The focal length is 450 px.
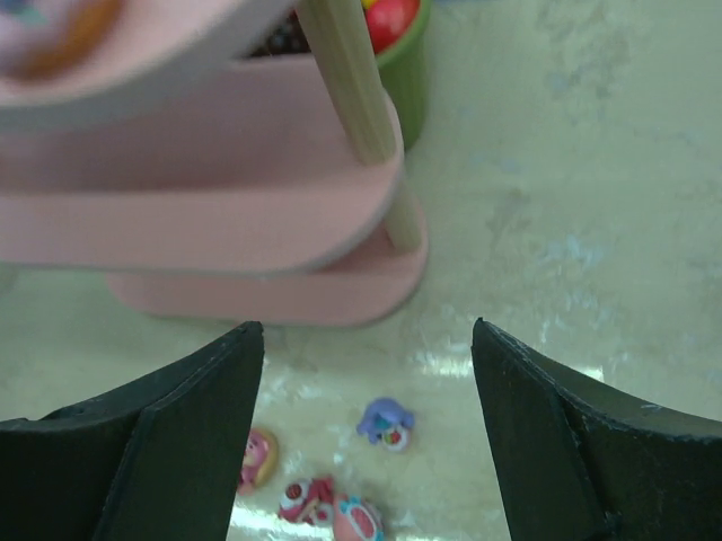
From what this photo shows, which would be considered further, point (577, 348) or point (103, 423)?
point (577, 348)

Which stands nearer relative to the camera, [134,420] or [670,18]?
[134,420]

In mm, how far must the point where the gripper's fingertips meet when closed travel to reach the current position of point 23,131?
145

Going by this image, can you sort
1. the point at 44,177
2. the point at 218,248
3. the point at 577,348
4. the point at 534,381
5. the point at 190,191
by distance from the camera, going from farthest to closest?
the point at 577,348 > the point at 44,177 > the point at 190,191 > the point at 218,248 > the point at 534,381

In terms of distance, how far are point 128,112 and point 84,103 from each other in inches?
0.49

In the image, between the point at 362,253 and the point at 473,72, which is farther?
the point at 473,72

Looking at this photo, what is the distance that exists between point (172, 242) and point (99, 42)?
188 mm

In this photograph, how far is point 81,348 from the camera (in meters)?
0.530

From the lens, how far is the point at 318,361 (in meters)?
0.463

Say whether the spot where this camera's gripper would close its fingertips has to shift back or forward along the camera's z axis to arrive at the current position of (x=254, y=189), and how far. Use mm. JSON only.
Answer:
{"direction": "forward", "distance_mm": 161}

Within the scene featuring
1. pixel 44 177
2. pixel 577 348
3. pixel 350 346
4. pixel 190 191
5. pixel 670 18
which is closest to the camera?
pixel 190 191

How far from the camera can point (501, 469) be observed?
11.7 cm

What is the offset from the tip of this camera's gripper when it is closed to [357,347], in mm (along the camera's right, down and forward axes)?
(-12, 55, 310)

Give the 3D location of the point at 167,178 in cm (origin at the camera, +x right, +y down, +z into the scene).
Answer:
(-15.2, -7.4, 33.1)

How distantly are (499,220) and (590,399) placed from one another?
411mm

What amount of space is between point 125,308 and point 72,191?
0.223 m

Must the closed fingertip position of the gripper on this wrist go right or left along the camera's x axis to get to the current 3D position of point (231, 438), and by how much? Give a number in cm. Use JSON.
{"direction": "left", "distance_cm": 3.5}

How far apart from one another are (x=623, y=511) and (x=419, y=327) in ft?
1.277

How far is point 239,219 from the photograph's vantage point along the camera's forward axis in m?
0.304

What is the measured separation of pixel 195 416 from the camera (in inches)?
3.60

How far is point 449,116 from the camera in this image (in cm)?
52.6

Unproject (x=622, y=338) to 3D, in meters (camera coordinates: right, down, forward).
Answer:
(0.234, 0.057, 0.408)

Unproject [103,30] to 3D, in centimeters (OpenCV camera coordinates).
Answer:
(-8.3, -7.7, 13.7)

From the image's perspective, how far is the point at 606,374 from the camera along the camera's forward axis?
0.401 metres

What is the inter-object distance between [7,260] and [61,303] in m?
0.249

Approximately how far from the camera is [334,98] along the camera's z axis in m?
0.235

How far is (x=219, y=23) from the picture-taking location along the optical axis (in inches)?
5.24
